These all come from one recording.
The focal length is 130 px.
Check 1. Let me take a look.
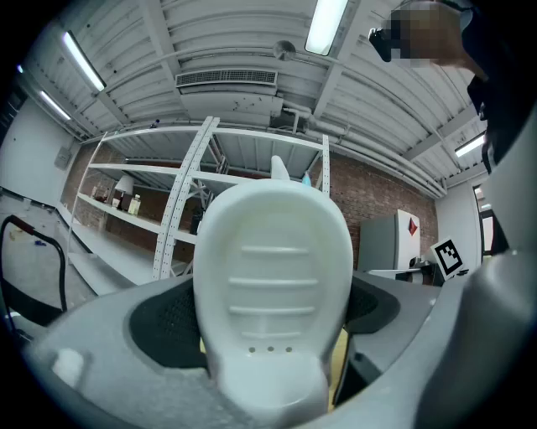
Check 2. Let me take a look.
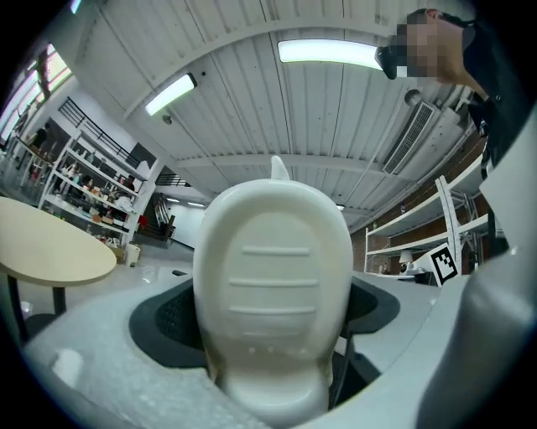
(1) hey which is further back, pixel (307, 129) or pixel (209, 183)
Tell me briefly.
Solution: It's pixel (209, 183).
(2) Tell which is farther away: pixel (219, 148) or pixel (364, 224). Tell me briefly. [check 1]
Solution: The farther one is pixel (364, 224).
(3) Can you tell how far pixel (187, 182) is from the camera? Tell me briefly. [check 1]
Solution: It's roughly 0.75 metres from the lens.
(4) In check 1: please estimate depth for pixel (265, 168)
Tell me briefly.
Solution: About 1.38 metres from the camera.
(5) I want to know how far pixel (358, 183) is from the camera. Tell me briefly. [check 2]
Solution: Around 2.30 metres.
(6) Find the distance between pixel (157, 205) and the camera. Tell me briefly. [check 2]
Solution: Estimated at 5.24 metres.
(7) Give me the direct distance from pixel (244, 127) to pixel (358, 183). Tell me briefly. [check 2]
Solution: I'd say 2.43 metres.
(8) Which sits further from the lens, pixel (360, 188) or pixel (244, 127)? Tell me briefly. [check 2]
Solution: It's pixel (360, 188).
